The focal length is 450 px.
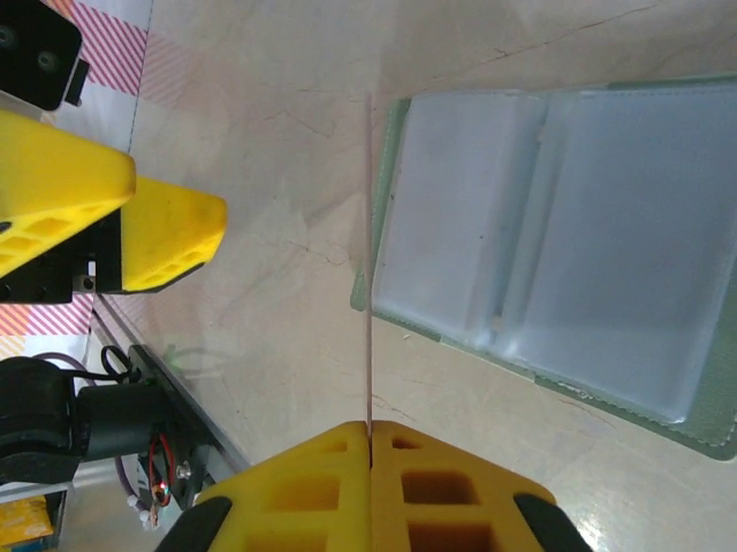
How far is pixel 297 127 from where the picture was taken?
292mm

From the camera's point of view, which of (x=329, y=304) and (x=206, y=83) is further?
(x=206, y=83)

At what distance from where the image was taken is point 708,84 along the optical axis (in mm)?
130

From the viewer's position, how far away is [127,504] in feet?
1.574

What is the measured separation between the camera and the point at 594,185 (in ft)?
0.480

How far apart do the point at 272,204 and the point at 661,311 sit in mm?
239

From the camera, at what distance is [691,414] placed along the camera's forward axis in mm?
124

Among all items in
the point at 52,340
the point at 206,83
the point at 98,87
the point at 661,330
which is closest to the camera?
the point at 661,330

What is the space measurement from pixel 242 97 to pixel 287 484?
1.125 ft

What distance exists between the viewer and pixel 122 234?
0.693ft

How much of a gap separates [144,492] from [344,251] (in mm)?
327

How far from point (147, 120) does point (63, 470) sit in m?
0.385

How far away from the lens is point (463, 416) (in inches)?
7.32

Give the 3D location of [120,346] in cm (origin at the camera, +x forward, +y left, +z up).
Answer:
(54.1, 29.3, -8.3)

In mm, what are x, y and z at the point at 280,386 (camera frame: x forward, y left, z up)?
(285, 52, -69)

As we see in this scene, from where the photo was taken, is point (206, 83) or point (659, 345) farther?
point (206, 83)

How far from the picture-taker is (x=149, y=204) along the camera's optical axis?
0.208m

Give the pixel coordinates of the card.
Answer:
[370, 253]
